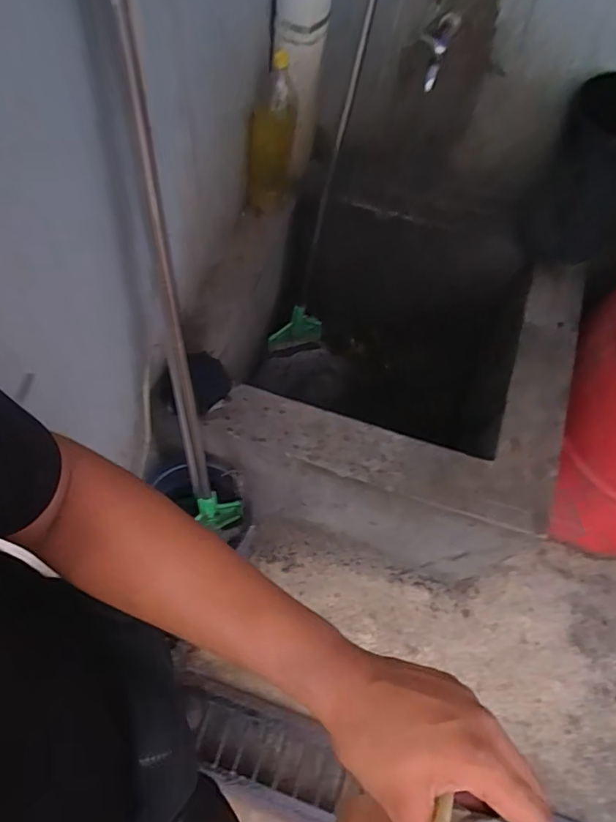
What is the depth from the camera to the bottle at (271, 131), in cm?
122.0
